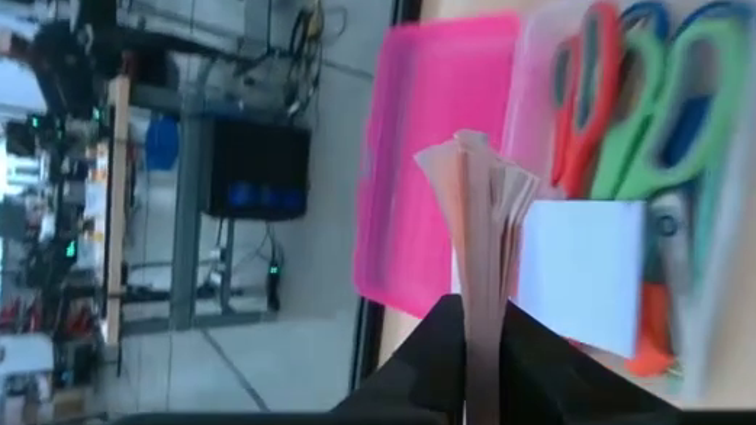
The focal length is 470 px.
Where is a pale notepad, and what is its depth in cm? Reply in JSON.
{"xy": [579, 289], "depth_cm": 24.8}
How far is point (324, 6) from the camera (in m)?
2.414
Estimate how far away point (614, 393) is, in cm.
6.3
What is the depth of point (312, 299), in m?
2.396
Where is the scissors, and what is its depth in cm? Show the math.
Pixel: (589, 55)
Edges: (570, 196), (594, 2)
Size in the image = sqrt((594 - 570)**2 + (196 - 2)**2) = 195 px
True size ~ 10.4 cm
Distance from the camera = focal length * true size / size in the image = 470 * 10.4 / 195 = 25.1 cm
